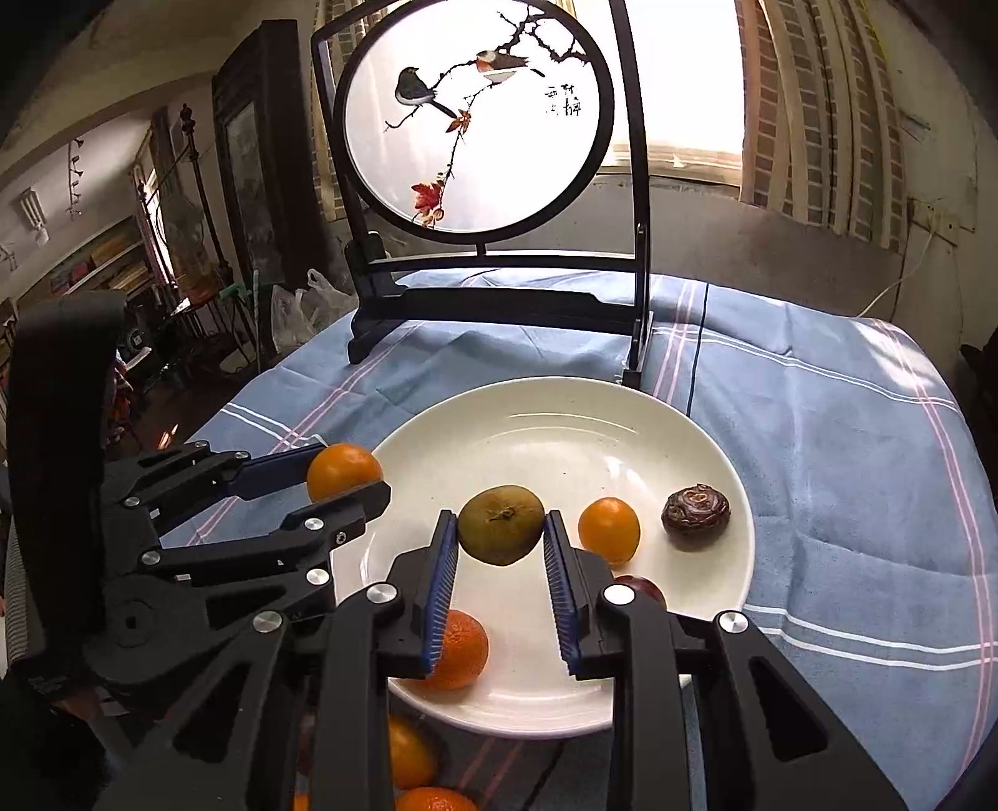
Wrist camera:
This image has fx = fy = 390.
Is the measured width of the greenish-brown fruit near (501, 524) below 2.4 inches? yes
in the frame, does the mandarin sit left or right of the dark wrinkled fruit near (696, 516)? left
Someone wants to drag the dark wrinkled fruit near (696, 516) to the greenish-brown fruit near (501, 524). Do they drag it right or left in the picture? left
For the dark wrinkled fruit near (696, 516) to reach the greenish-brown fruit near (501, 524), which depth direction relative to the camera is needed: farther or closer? closer
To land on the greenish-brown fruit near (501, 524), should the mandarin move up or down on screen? up
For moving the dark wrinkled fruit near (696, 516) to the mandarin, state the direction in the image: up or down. down
